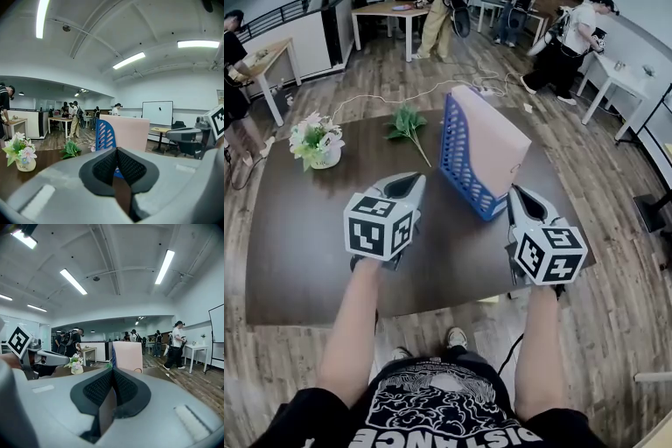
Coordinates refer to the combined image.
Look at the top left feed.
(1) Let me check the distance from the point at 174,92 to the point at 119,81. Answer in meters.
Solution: 2.745
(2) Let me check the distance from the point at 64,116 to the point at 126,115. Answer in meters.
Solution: 3.039
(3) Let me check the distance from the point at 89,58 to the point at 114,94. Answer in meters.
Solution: 2.203
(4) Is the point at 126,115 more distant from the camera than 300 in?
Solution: nope
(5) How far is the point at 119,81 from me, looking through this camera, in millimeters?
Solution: 3517
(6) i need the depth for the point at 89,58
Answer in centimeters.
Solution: 229.8
